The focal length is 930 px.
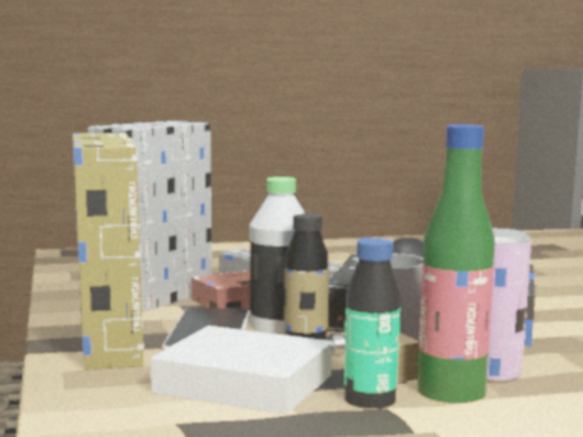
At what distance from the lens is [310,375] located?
2.621 feet

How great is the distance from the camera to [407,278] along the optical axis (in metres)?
0.894

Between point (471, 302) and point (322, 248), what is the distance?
0.677ft

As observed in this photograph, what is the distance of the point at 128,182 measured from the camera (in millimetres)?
842

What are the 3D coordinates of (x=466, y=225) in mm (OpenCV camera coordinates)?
(143, 6, 763)

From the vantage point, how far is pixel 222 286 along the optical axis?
1.071 metres

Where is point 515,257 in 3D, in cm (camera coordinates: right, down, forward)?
(19.5, 3.4, 81.3)

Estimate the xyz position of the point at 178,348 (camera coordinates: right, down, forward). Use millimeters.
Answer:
(-101, 116, 821)

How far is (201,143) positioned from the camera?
112.1cm

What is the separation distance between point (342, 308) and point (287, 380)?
0.807 ft

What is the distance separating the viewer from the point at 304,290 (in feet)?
3.048

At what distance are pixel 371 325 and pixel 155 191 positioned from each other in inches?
15.58

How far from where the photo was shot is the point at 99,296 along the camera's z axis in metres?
0.852

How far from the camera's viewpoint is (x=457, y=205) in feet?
2.514

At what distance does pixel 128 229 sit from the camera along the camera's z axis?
848 mm
